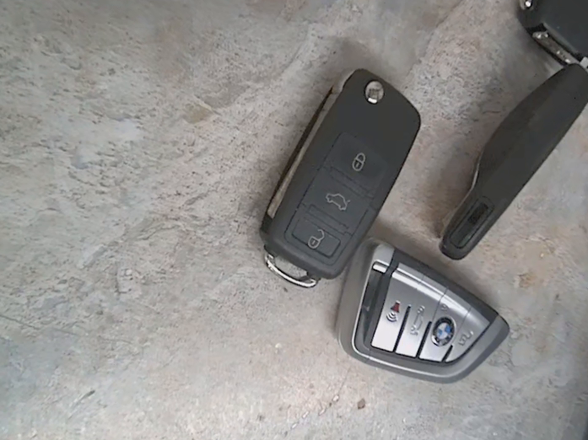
- the silver key fob at <419, 327> width across: 3.7 cm
- depth of the car key at <346, 162>: 17.9 cm
- distance camera to the silver key fob at <419, 327>: 20.7 cm
- the silver key fob at <419, 327> to the car key at <346, 162> dist: 6.7 cm
